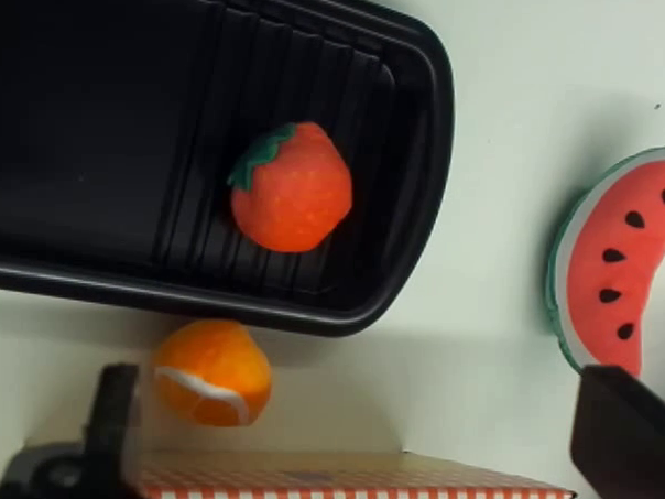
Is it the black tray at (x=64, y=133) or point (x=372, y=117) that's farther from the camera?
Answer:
point (x=372, y=117)
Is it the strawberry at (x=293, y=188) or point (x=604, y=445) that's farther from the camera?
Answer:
the strawberry at (x=293, y=188)
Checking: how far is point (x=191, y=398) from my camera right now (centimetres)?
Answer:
34.4 cm
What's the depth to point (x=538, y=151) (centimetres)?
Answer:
48.1 cm
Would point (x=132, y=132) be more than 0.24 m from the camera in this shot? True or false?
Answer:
true
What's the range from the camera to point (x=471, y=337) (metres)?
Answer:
0.482 m
